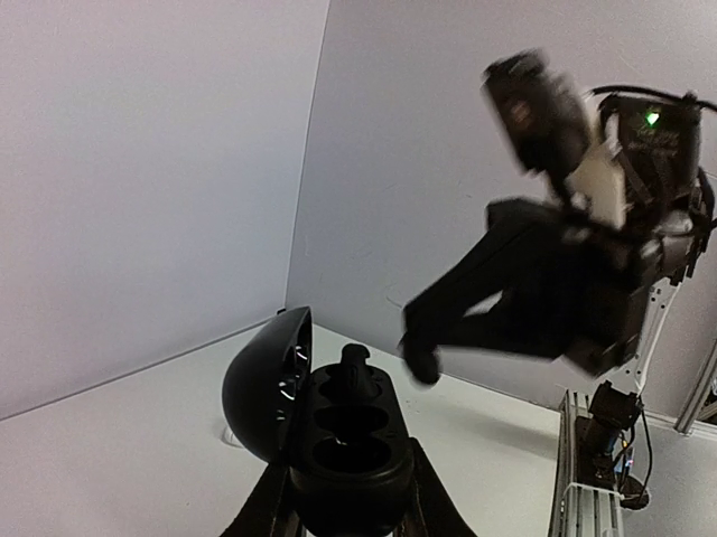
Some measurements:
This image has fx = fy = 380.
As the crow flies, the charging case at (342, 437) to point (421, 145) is 79.6cm.
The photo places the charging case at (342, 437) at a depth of 7.5cm.
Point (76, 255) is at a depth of 48.9cm.
